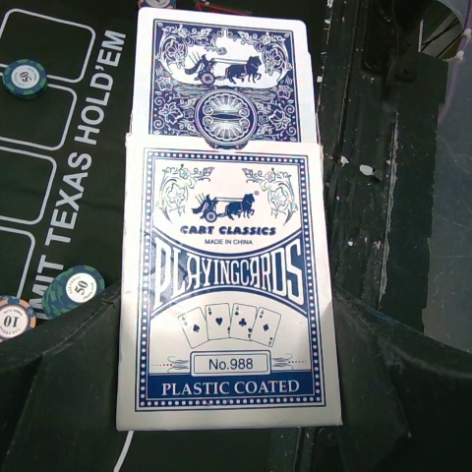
(1) Would you mind estimating how wide the blue-and-white printed card box is in meters?
Solution: 0.061 metres
(2) Between the blue-and-white printed card box and the blue-patterned deck, which is nearer the lens?
Solution: the blue-and-white printed card box
